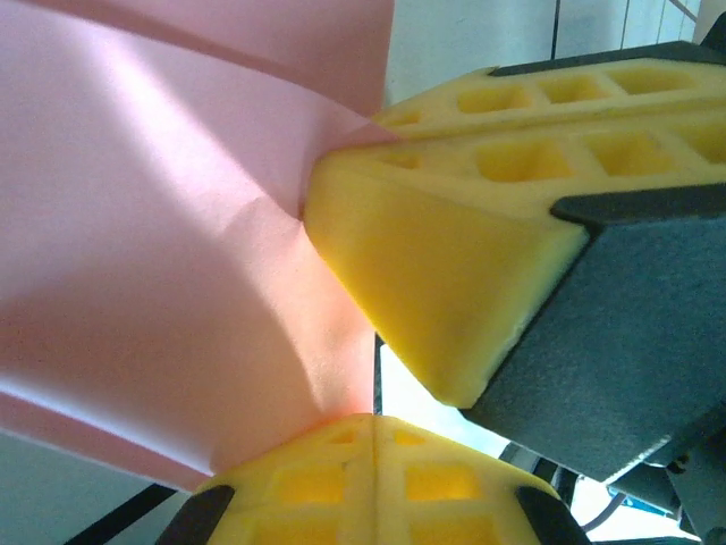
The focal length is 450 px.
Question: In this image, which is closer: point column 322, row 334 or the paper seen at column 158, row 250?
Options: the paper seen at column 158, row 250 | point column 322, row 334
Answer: the paper seen at column 158, row 250

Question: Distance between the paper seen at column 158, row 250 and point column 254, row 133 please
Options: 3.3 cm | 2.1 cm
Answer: 2.1 cm

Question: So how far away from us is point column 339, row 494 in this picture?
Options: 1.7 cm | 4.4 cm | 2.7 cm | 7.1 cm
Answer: 7.1 cm

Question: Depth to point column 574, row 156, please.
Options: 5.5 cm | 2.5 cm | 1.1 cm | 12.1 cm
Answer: 5.5 cm

